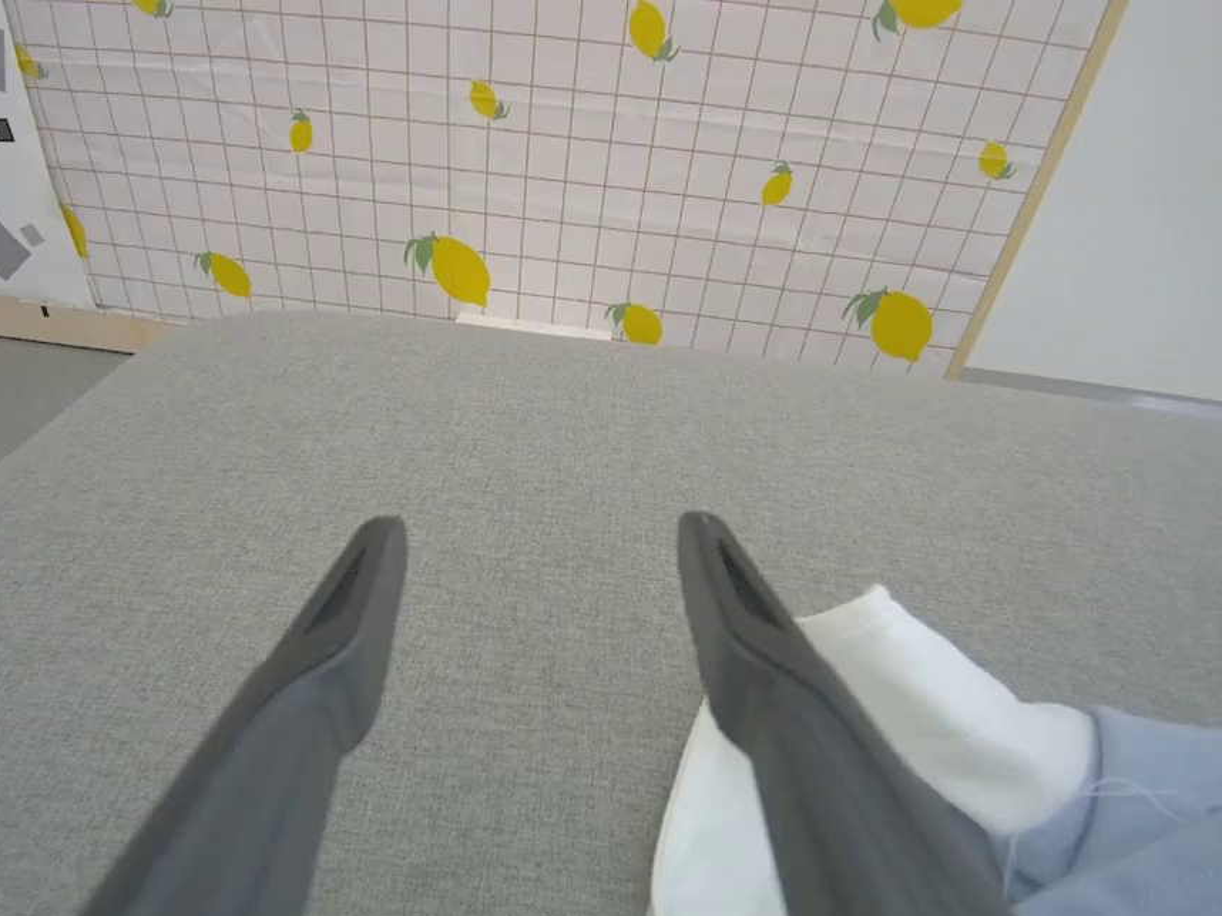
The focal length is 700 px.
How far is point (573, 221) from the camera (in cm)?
88.4
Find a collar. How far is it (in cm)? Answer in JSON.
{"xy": [932, 697], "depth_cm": 17.4}
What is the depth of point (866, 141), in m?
0.782
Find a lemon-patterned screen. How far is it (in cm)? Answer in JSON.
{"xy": [531, 155], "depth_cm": 84.4}
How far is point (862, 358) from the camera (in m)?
0.933
